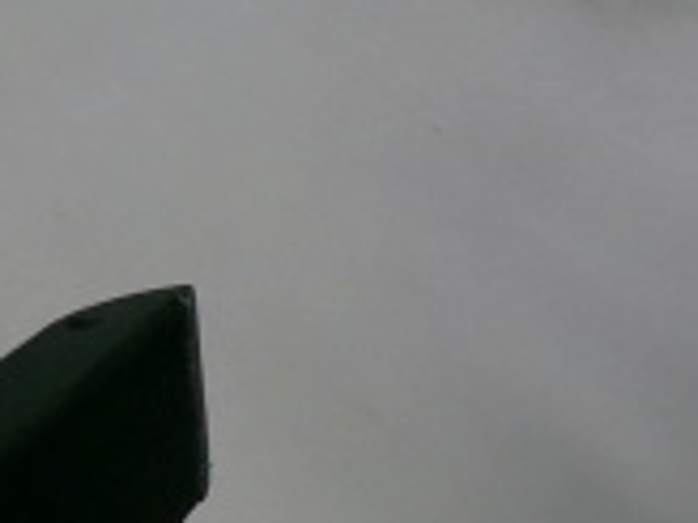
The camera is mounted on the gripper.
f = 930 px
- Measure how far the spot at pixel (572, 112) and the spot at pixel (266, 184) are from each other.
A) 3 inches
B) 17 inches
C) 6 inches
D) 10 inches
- A
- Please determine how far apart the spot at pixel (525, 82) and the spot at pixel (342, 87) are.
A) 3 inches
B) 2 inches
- B
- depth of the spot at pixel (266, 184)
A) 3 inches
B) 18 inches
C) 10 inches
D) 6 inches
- C
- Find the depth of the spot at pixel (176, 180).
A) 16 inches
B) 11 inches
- B
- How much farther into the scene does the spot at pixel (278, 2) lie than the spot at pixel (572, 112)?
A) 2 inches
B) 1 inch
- A
